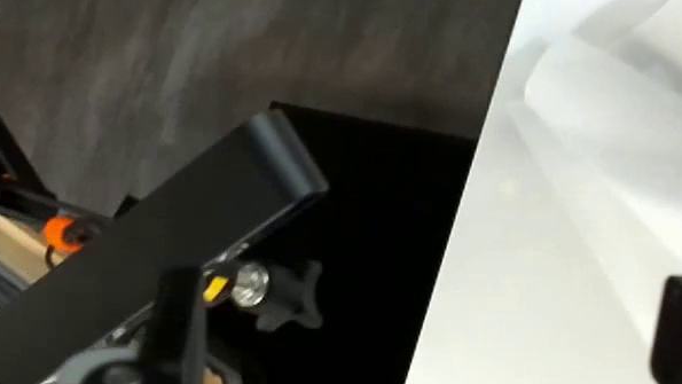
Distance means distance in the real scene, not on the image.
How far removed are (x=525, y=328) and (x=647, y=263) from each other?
0.10m

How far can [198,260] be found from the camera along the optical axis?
28.0 centimetres

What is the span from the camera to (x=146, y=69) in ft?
7.49

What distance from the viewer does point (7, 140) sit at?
1.808ft

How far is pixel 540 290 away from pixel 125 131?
1.80m

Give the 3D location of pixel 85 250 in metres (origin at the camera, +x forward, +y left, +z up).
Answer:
(0.292, 0.091, -0.021)

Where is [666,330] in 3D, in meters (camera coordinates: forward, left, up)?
(0.163, -0.061, -0.026)

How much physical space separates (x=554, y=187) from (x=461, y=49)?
117.0 centimetres

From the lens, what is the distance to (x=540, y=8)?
0.71 meters

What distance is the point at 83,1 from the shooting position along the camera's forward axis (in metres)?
2.50

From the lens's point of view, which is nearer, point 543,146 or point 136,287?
point 136,287

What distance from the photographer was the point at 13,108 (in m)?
2.57

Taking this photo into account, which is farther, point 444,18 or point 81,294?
point 444,18

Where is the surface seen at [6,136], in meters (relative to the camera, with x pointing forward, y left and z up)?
(0.554, 0.227, 0.037)

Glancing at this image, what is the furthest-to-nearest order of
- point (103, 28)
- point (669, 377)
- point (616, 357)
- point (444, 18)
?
point (103, 28)
point (444, 18)
point (616, 357)
point (669, 377)

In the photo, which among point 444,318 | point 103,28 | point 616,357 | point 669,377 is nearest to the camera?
point 669,377

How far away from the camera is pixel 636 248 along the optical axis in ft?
2.04

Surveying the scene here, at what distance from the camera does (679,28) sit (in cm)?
64.0

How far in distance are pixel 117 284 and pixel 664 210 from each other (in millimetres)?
448

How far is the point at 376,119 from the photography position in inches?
73.13

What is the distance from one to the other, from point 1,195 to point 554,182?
1.326 feet

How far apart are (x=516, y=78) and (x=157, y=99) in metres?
1.67

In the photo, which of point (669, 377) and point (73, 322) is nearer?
point (669, 377)
